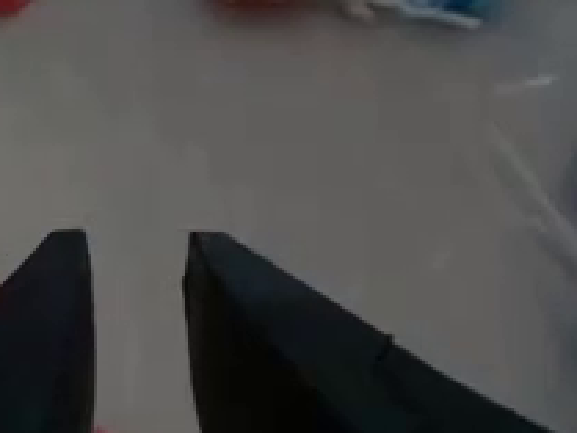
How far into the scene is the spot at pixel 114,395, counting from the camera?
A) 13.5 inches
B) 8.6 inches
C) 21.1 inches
B)
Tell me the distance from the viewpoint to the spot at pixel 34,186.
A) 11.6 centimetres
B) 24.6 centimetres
B)
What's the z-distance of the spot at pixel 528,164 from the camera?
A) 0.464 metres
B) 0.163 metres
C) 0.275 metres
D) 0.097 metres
C)
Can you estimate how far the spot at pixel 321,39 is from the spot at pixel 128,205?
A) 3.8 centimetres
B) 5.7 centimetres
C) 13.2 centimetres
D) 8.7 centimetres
D)
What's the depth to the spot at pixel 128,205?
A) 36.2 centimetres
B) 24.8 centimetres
B)
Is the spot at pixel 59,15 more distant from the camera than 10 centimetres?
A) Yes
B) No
A)
